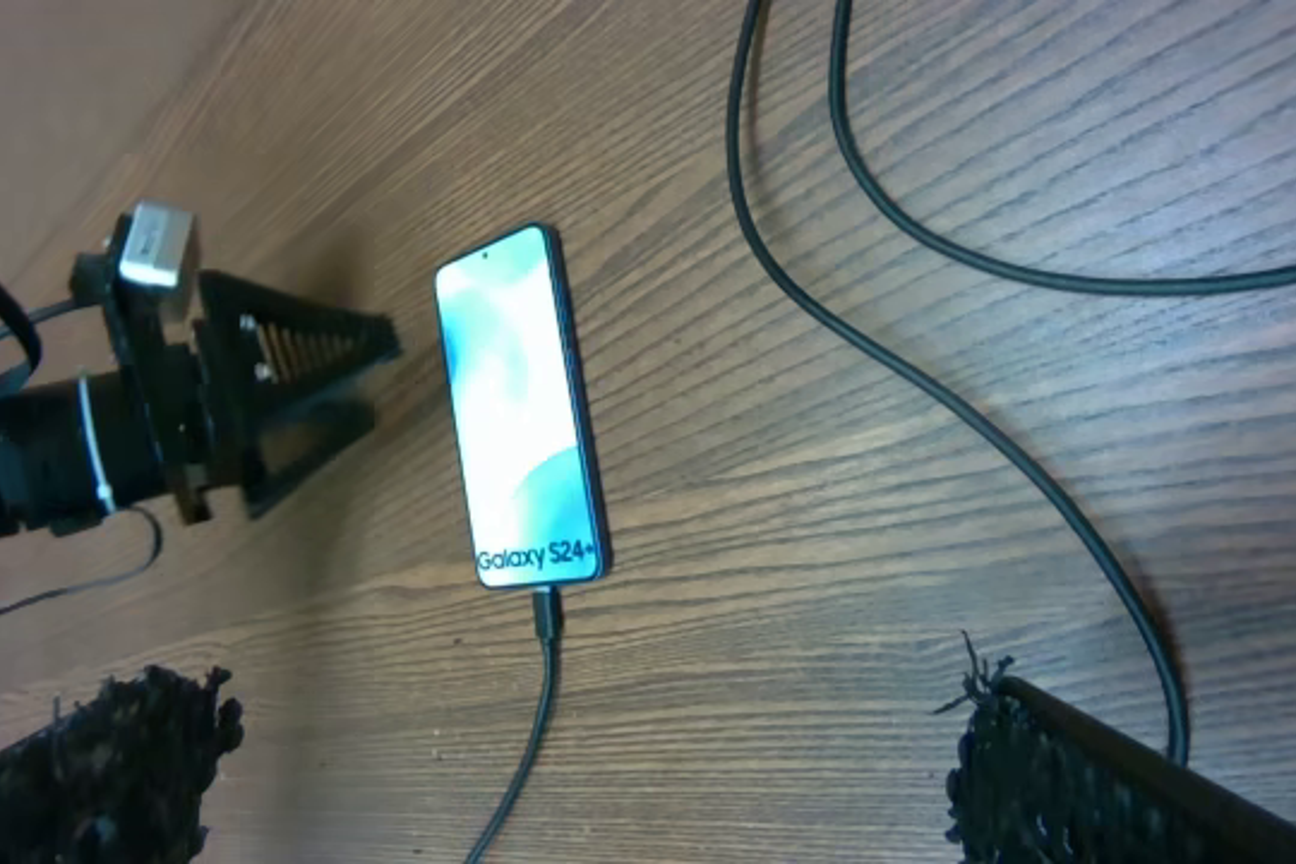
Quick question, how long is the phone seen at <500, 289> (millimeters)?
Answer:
158
